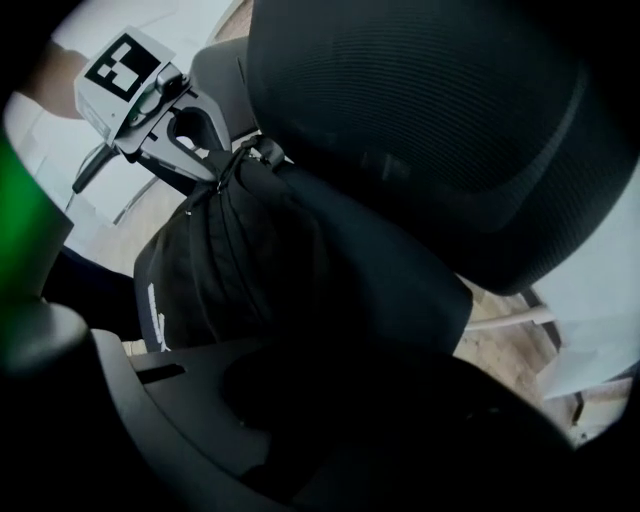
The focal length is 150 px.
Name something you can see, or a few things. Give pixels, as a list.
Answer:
- black mesh office chair (430,121)

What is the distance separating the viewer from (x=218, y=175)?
155 millimetres

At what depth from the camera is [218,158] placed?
6.13 inches
